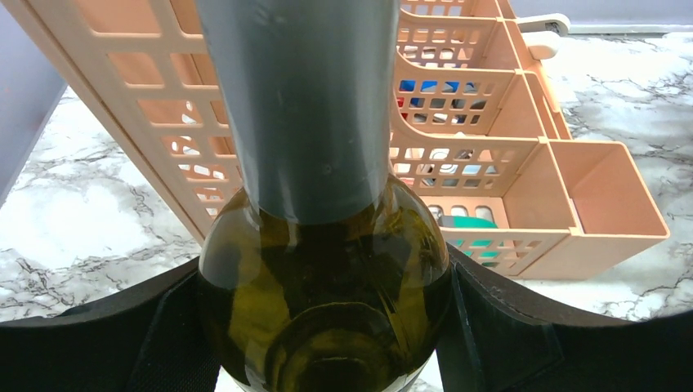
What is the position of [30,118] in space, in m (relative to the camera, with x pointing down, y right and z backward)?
(-0.094, -0.366, -0.402)

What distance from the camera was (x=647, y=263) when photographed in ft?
1.046

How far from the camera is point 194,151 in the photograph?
16.9cm

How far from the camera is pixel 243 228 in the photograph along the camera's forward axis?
0.257 ft

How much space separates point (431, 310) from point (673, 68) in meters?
0.592

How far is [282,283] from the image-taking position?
7.6 centimetres

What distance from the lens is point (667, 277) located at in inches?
12.31

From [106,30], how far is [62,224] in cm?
28.8

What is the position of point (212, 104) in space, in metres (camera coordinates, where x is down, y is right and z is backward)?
(-0.037, -0.054, -0.138)

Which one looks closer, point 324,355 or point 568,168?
point 324,355

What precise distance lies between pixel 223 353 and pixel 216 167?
0.105 metres

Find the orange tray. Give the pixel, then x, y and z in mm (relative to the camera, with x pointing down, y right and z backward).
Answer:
[605,188], at (-10, 212, -291)

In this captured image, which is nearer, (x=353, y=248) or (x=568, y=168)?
(x=353, y=248)

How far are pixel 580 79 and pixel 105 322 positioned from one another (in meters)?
0.541

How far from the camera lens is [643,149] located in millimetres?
389

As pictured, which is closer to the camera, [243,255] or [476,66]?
[243,255]

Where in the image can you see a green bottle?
[310,106]

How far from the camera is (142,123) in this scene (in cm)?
14.3

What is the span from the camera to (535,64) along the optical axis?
0.394m
